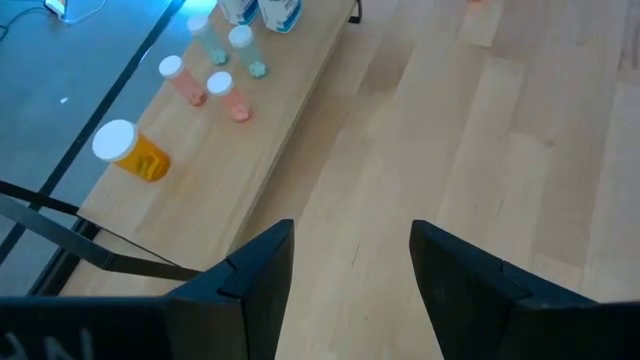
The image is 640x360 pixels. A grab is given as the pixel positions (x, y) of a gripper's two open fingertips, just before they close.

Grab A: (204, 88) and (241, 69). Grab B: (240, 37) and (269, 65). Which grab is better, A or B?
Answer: B

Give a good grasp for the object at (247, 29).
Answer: [[231, 63], [268, 45]]

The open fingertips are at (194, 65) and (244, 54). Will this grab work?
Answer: No

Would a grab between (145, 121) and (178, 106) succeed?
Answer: No

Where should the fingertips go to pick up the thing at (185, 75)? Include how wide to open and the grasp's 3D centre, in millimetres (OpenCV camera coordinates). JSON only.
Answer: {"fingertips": [[168, 95], [201, 70]], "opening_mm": 48, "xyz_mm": [-161, -118, 376]}

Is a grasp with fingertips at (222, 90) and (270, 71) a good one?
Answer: No

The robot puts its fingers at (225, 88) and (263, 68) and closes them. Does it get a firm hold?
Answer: No

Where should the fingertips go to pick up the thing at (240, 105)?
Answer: [[212, 111], [250, 88]]

